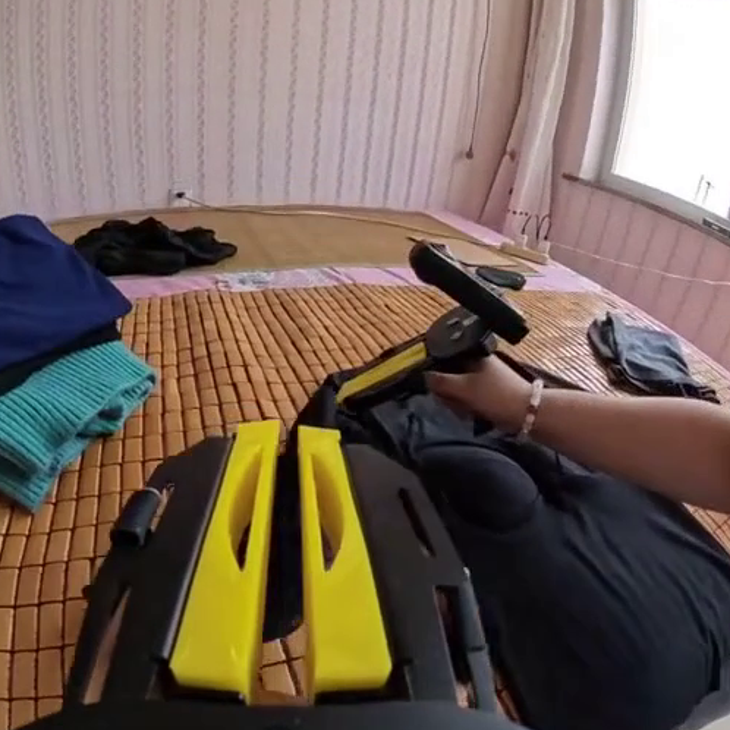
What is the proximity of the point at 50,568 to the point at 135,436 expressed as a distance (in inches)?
7.91

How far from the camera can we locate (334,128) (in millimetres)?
1929

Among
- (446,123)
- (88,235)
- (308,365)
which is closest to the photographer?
(308,365)

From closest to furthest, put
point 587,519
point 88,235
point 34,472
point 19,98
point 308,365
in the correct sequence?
1. point 34,472
2. point 587,519
3. point 308,365
4. point 88,235
5. point 19,98

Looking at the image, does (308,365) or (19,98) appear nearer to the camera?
(308,365)

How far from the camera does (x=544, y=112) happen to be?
203.4cm

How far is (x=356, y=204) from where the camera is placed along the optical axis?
7.161 ft

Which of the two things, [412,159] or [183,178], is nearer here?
[183,178]

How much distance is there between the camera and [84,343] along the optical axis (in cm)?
42.6

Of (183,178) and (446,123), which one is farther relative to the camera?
(446,123)

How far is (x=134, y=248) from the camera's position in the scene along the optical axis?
95.1 cm

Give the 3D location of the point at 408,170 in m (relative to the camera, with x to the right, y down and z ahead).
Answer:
(0.267, -1.088, 2.214)

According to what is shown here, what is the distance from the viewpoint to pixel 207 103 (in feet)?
5.27

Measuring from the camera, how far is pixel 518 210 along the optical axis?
2.25 metres

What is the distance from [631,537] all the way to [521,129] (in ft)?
8.12

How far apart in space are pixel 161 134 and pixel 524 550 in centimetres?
203.6

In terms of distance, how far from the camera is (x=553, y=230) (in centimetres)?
230.9

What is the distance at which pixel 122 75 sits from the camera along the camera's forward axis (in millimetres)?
1364

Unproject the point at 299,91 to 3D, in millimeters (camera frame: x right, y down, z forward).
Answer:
(-260, -1330, 1761)

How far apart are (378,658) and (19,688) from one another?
13.57 inches

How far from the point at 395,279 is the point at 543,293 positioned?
1.668 ft

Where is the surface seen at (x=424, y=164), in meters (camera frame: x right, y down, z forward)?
(0.363, -1.135, 2.233)
